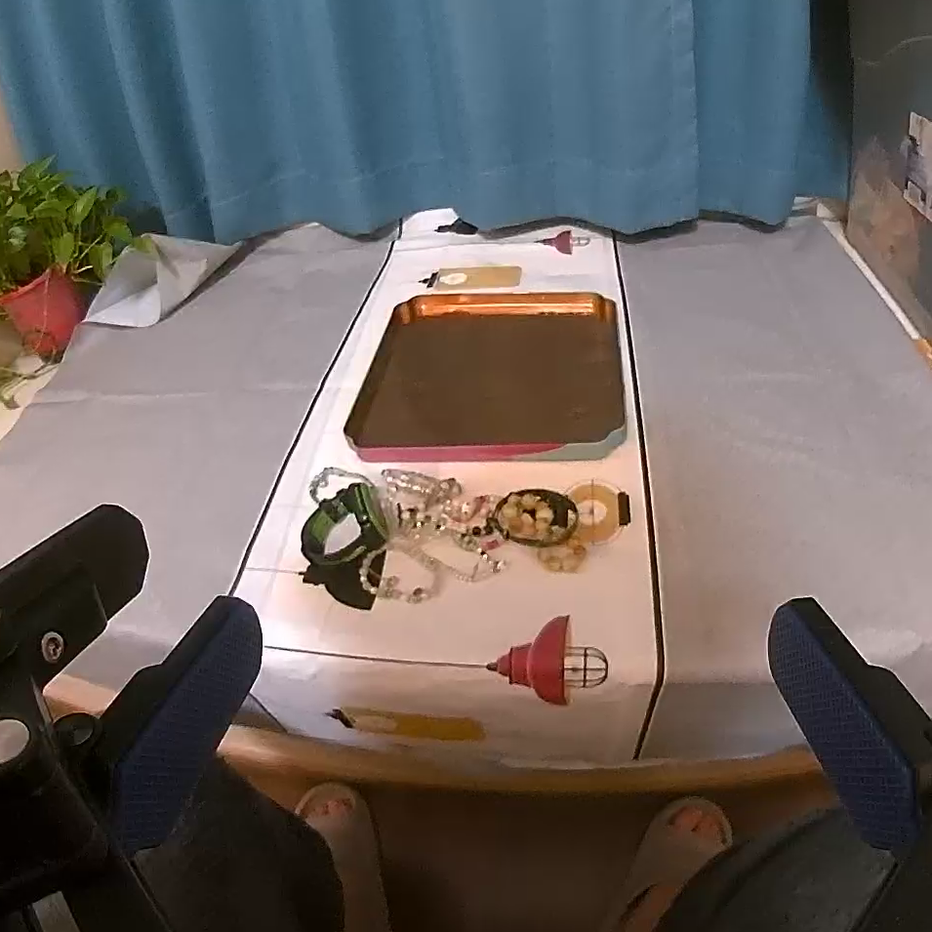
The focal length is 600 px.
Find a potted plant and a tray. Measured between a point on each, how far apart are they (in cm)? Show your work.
Potted plant: at (20, 249), depth ≈ 61.4 cm
Tray: at (507, 373), depth ≈ 60.0 cm
Offset in the image plane ≈ 72.4 cm
Depth offset = 61.4 - 60.0 = 1.4 cm
Total distance = √(offset in the image plane² + depth offset²) = √(72.4² + 1.4²) = 72.4 cm
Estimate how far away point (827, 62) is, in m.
0.64
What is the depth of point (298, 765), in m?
0.71
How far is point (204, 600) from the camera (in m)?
0.42
